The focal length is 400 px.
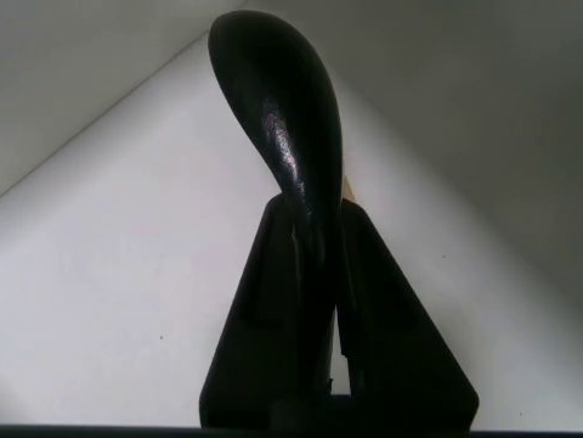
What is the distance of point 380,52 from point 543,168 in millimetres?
110

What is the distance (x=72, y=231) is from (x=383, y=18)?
0.695 ft

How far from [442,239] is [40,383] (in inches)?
8.39

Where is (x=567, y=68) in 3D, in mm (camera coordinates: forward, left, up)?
(229, -158, 86)

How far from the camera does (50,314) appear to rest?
0.197 metres

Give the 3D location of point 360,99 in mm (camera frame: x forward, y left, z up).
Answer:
(226, -39, 68)

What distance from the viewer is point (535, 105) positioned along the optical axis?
22.4cm

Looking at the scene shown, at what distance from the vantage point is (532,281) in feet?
0.671

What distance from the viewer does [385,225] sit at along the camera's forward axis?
212mm

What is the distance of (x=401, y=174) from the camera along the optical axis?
217 millimetres

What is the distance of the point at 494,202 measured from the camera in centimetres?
21.3

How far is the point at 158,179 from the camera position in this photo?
0.214 m

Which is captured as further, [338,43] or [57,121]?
[338,43]

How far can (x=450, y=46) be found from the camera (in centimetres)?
23.1

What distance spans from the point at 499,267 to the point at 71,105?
22.3 centimetres

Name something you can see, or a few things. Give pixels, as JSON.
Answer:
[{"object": "black spoon", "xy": [267, 84]}]

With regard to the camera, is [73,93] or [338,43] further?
[338,43]
